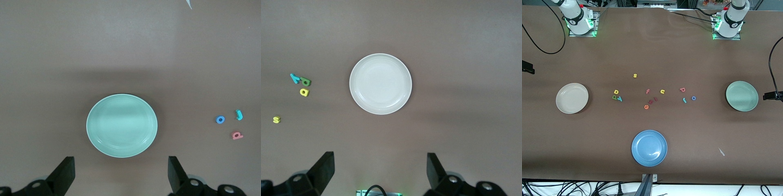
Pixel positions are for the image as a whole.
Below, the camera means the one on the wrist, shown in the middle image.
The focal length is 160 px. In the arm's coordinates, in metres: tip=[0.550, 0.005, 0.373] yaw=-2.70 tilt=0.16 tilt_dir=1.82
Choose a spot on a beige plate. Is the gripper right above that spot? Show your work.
Beige plate: at (380, 84)
Spot straight below the gripper: (391, 85)
Gap right in the picture ≈ -0.037 m
Gap up in the picture ≈ 0.006 m
Picture right, in the arm's axes = (cos(yaw), sin(yaw)) = (cos(-2.70), sin(-2.70)) = (-0.904, -0.427)
Picture up, in the arm's axes = (-sin(yaw), cos(yaw)) = (0.427, -0.904)
Move = gap right × picture right + gap up × picture up = -0.037 × (-0.904, -0.427) + 0.006 × (0.427, -0.904) = (0.036, 0.010) m
Goal = tip + move = (0.550, 0.005) + (0.036, 0.010) = (0.586, 0.015) m
Distance to move = √(0.036² + 0.010²) = 0.037 m
Lined up (within 0.02 m)? 0.037 ≥ 0.02, so no
